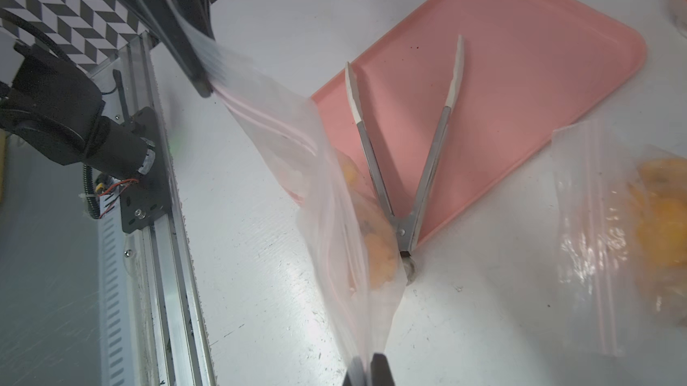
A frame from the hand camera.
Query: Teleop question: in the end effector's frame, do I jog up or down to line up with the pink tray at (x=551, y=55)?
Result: It's up.
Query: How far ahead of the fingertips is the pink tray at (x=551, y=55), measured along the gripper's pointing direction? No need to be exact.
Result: The pink tray at (x=551, y=55): 26 cm.
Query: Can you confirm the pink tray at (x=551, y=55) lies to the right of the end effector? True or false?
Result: true
